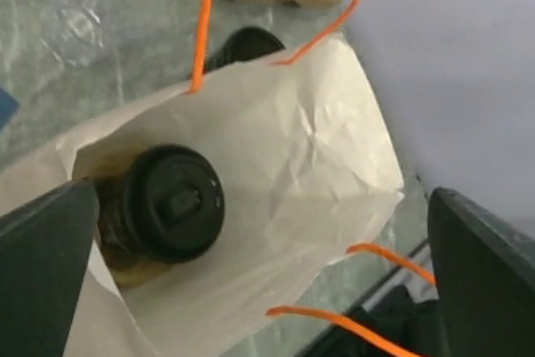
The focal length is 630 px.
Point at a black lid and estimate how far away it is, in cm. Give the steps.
Position in the image: (175, 205)
Edge pixels: (173, 144), (173, 261)
Size in the image = 261 - 144 = 117 px
Real size ≈ 8.6 cm
Distance from the camera = focal length × real size / size in the image = 630 × 8.6 / 117 = 46.3 cm
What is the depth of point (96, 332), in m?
0.287
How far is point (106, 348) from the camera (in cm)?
29.0
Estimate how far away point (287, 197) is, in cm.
47.6
